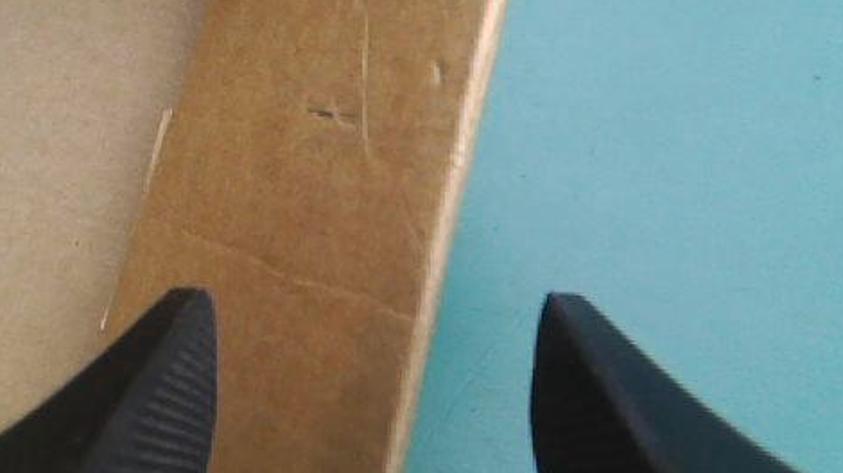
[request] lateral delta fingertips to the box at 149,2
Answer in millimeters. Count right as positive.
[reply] -65
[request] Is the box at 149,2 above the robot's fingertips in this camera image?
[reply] yes
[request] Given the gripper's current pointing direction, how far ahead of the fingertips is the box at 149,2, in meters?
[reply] 0.150
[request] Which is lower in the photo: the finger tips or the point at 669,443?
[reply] the point at 669,443
